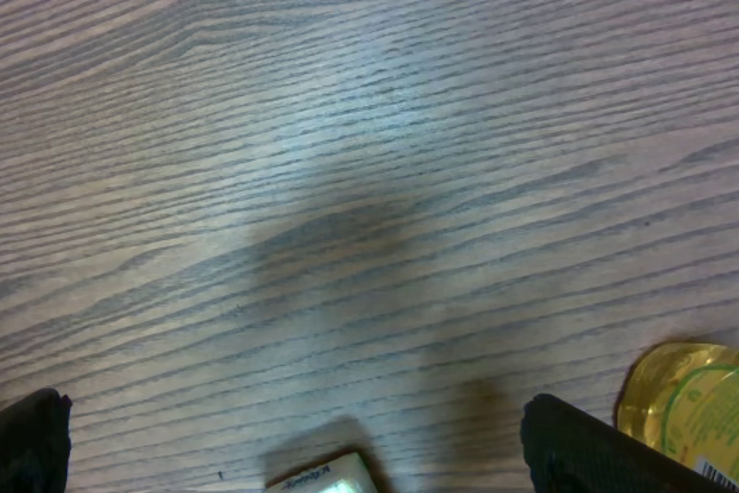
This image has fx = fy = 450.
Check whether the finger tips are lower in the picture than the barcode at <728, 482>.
no
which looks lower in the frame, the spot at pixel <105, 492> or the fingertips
the spot at pixel <105, 492>
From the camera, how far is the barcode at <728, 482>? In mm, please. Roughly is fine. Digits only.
136
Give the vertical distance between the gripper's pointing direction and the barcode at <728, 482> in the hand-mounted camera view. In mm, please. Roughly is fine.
49 down
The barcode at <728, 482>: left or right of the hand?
right
